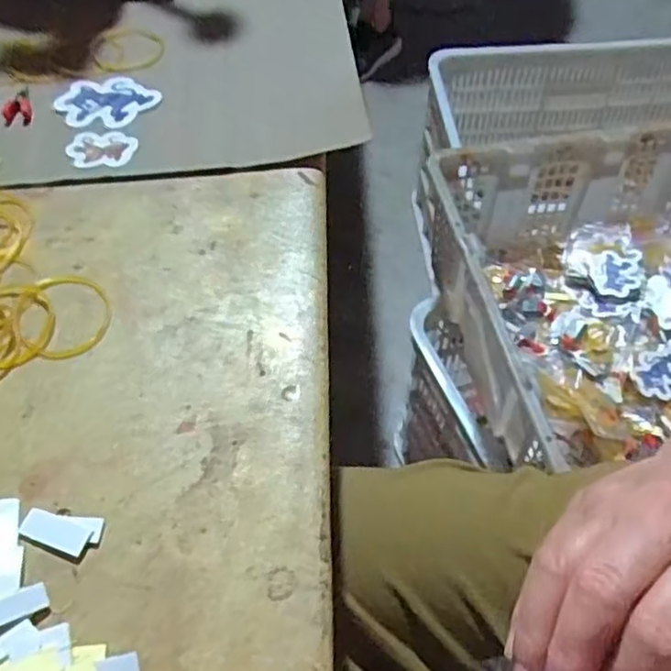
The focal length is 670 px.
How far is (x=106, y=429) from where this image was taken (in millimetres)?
295

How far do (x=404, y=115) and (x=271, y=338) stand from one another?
111.8 centimetres

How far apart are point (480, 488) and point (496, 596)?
6.5 cm

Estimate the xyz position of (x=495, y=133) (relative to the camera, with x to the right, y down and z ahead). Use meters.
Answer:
(0.291, -0.368, 1.228)

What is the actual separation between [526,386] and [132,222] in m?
0.385

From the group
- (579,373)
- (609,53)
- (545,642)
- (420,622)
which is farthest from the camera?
(609,53)

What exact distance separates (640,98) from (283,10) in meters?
0.928

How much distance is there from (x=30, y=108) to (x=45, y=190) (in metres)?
0.072

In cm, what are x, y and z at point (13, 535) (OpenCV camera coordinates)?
(-12.6, 7.8, 26.4)

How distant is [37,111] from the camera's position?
414mm

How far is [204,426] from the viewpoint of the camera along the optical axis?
0.296m

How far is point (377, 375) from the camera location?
1.155 m

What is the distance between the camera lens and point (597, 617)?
23.4cm

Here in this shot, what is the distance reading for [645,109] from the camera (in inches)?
47.40

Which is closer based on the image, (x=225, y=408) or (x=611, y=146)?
(x=225, y=408)

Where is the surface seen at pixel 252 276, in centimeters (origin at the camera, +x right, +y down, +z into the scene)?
(-4.2, -3.0, 34.5)

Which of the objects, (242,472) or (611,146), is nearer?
(242,472)

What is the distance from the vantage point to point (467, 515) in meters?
0.378

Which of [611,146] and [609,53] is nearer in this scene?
[611,146]

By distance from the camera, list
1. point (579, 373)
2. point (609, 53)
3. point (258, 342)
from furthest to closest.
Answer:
point (609, 53)
point (579, 373)
point (258, 342)

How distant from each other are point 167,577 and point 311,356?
0.378 ft

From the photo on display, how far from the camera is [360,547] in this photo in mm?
353

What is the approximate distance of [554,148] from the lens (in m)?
0.776
